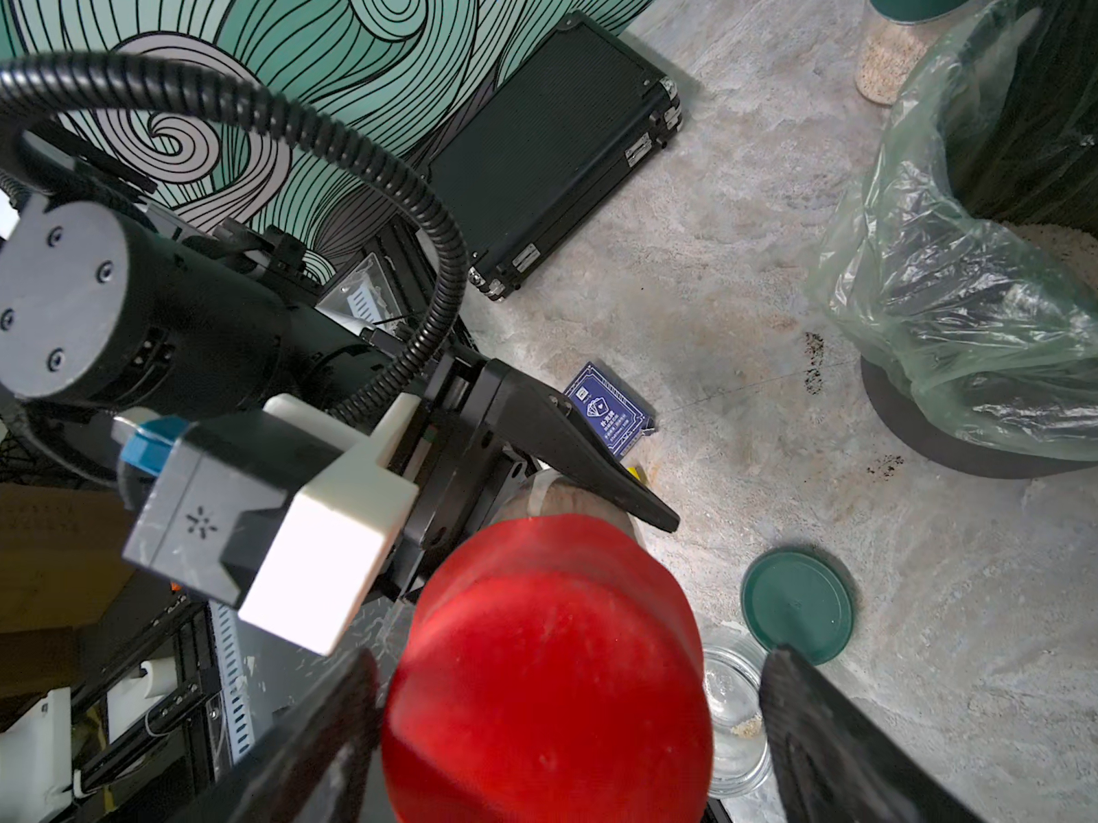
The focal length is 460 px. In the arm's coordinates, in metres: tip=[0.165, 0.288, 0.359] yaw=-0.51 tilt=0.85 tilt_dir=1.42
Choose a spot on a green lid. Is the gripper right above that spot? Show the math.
Green lid: pixel (797, 604)
Where the gripper would land: (562, 670)
Gap right in the picture ≈ 0.065 m
Gap up in the picture ≈ -0.005 m (measured parallel to the ground, though from here the point appears above the landing spot)
Picture right, in the arm's axes = (cos(yaw), sin(yaw)) = (cos(-0.51), sin(-0.51)) = (0.873, -0.488)
Picture up, in the arm's axes = (-sin(yaw), cos(yaw)) = (0.488, 0.873)
Move = gap right * picture right + gap up * picture up = 0.065 * (0.873, -0.488) + (-0.005) * (0.488, 0.873) = (0.054, -0.036) m
New position = tip + move = (0.165, 0.288) + (0.054, -0.036) = (0.219, 0.252) m
Distance to move = sqrt(0.054^2 + (-0.036)^2) = 0.065 m
Lined up (within 0.02 m)? 0.065 >= 0.02, so no
